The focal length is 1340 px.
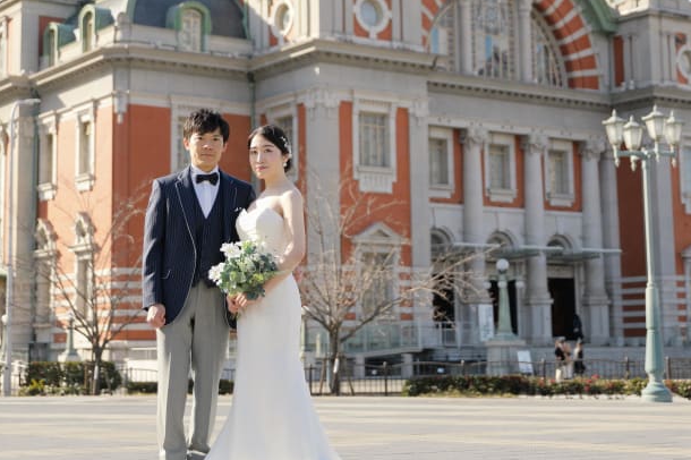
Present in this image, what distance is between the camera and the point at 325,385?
121 ft

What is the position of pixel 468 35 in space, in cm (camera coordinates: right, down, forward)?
(475, -750, 5155)

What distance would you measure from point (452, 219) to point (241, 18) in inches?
426

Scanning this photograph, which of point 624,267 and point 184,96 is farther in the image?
point 624,267

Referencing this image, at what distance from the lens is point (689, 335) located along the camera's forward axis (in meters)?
53.6

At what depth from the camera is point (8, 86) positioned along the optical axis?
50870 mm

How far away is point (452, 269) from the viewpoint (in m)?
47.2

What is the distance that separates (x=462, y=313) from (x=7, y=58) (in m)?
20.3

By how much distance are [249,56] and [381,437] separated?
3447 centimetres

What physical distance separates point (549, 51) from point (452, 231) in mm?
9883

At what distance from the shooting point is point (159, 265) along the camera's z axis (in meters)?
9.01

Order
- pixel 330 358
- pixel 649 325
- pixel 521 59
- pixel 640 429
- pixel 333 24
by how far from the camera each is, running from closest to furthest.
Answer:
pixel 640 429
pixel 649 325
pixel 330 358
pixel 333 24
pixel 521 59

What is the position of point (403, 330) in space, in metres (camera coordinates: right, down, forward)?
(1.95, 3.34, 44.94)

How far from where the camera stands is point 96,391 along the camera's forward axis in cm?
3661

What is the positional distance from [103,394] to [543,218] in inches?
877

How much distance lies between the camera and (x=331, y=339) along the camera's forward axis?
36.2 metres

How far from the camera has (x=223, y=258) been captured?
9174 mm

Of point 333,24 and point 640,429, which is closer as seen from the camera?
point 640,429

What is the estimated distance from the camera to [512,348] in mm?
39072

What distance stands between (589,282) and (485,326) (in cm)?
963

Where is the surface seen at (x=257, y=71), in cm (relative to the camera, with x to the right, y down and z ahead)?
(-311, -559, 4732)

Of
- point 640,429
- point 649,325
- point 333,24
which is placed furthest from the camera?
point 333,24
